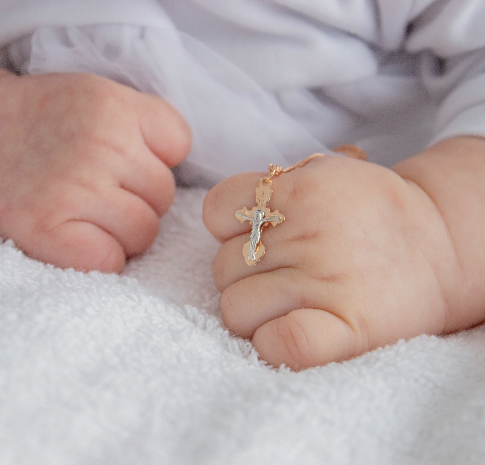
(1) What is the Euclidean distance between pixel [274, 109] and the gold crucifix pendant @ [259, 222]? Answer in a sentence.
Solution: The estimated distance from the gold crucifix pendant @ [259, 222] to pixel [274, 109] is 0.053 m.
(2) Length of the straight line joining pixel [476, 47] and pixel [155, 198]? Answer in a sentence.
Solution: Taking depth into account, pixel [476, 47] and pixel [155, 198] are 0.087 m apart.
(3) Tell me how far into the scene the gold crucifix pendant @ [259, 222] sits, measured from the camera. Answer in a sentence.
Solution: The depth of the gold crucifix pendant @ [259, 222] is 0.145 m.
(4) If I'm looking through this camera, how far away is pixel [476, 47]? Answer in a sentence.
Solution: The distance between the lens and pixel [476, 47] is 0.182 m.
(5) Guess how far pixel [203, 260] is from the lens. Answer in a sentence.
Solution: The distance from the camera to pixel [203, 260] is 0.167 m.
